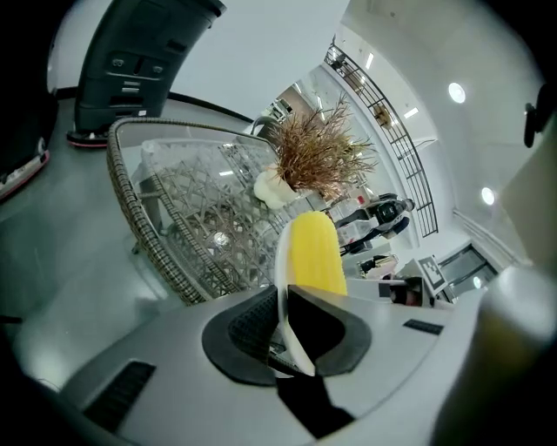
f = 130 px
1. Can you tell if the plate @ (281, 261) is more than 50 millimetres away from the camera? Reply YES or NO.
YES
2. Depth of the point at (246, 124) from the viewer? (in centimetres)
244.8 centimetres
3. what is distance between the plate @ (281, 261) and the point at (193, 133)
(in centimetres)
33.8 centimetres
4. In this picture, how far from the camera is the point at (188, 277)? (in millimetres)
132 millimetres
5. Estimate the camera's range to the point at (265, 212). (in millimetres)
343 millimetres
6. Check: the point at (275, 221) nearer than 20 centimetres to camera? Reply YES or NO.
NO
